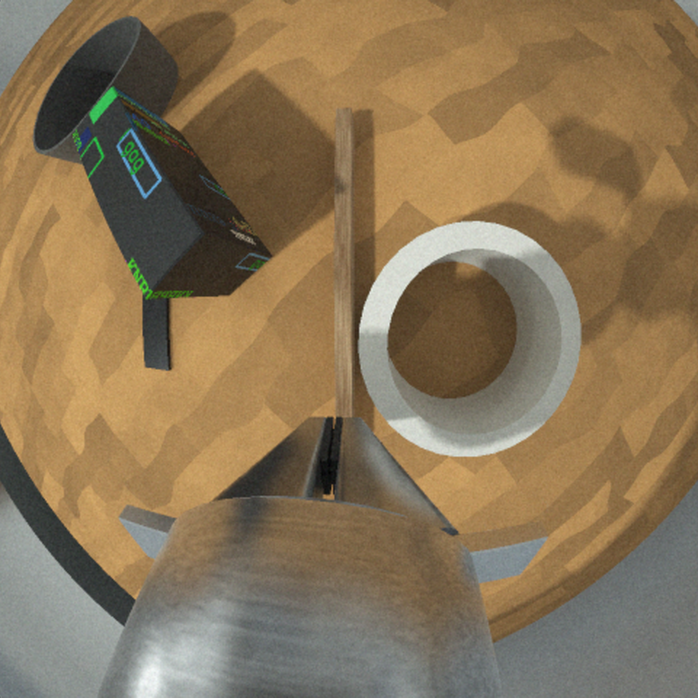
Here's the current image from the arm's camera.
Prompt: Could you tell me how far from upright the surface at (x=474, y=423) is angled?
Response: 0 degrees.

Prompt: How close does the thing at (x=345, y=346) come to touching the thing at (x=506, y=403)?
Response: 0.006 m.

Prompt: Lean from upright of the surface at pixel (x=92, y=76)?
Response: 4 degrees.

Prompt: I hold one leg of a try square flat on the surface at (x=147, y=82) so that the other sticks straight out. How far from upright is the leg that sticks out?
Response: 87 degrees.

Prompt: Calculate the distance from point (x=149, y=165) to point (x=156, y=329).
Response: 0.115 m.

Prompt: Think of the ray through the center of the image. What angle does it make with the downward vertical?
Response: 11 degrees.

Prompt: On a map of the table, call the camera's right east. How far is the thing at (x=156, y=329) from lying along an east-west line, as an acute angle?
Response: 87 degrees.

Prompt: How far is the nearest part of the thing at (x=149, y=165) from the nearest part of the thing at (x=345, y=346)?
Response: 0.036 m.

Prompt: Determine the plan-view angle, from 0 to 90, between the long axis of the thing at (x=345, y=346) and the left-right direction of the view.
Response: 90 degrees.

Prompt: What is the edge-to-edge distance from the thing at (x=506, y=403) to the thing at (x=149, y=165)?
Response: 0.059 m.

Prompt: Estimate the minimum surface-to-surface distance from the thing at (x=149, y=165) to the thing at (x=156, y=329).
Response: 0.024 m.

